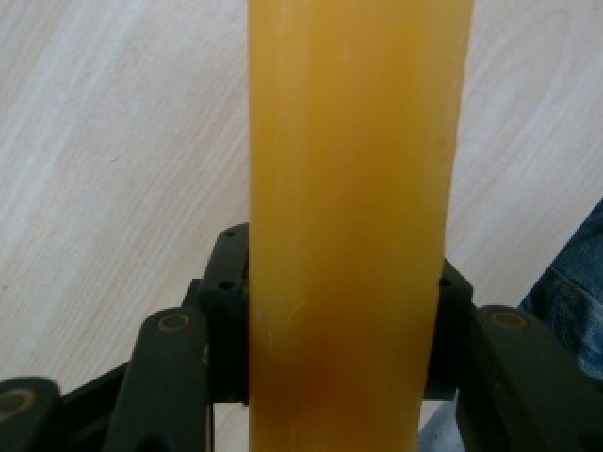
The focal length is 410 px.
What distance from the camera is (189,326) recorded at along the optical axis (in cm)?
7.1

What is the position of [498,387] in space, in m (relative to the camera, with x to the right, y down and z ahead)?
(0.029, 0.024, 0.061)

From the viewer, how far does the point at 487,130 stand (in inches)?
6.50

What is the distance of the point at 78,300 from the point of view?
0.16 meters

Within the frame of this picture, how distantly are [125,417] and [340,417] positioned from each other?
0.04 meters

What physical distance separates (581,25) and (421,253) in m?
0.15

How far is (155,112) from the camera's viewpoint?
0.15 meters

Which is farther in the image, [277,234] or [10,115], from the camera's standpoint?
[10,115]

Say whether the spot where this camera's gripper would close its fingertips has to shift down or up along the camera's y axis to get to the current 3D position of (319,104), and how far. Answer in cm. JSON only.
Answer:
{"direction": "up", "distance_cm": 2.5}

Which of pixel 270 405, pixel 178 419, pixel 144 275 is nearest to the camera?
pixel 178 419

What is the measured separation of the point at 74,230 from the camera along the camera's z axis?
6.04 inches

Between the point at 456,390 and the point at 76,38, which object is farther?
the point at 76,38

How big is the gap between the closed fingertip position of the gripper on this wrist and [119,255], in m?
0.09

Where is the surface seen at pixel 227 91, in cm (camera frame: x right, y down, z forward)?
(-2.8, -5.0, 15.0)

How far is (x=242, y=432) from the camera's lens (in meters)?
0.18

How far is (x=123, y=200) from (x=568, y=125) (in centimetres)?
17.9

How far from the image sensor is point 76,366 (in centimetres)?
16.6

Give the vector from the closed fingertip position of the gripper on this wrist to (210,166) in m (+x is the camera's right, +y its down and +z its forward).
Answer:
(-0.039, -0.030, 0.041)

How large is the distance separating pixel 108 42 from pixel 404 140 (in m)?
0.13

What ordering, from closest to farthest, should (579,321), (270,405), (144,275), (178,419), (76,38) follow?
(178,419)
(270,405)
(76,38)
(144,275)
(579,321)

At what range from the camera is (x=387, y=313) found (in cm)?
6.7

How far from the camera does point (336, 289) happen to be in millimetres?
65

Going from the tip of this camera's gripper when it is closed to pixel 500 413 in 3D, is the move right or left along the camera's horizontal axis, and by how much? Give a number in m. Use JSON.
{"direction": "right", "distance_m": 0.024}

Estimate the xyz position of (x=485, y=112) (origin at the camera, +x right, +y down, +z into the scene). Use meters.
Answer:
(0.072, -0.045, 0.163)

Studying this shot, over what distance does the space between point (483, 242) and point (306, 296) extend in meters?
0.13

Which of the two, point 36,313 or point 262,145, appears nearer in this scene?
point 262,145

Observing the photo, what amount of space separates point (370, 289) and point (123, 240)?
12.2 cm
